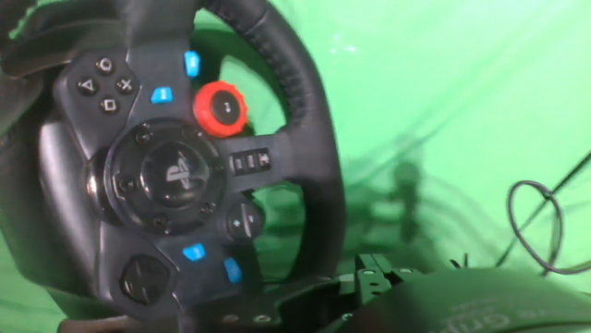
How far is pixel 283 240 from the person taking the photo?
0.42m

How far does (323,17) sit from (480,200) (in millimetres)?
228

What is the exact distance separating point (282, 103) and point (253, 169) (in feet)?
0.44

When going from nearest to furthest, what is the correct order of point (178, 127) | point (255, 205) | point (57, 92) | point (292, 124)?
1. point (57, 92)
2. point (178, 127)
3. point (255, 205)
4. point (292, 124)

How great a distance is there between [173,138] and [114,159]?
0.03 metres

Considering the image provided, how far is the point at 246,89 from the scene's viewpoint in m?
0.40

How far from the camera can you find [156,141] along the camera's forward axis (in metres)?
0.24

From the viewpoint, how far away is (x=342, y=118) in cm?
39.7

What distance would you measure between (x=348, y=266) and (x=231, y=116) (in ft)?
0.72

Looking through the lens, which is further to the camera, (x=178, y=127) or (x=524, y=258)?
(x=524, y=258)

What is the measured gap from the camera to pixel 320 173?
1.030 feet

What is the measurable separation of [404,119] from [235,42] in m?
0.17

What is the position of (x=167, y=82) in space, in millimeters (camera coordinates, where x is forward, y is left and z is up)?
(248, 79, 51)

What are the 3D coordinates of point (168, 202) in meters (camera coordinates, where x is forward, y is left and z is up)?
(0.235, 0.075, -0.019)

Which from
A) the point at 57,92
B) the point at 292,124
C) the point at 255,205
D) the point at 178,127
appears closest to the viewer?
the point at 57,92

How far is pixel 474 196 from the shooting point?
15.88 inches

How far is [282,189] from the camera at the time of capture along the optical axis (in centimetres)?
41.1

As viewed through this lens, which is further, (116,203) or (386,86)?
(386,86)

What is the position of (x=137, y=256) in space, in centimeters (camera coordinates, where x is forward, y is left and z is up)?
(22.6, 8.9, -4.8)

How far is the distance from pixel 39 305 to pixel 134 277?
0.957 feet

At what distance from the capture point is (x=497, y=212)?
40.4cm

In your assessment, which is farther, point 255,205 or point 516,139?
point 516,139

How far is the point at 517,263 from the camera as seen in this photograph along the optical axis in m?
0.41
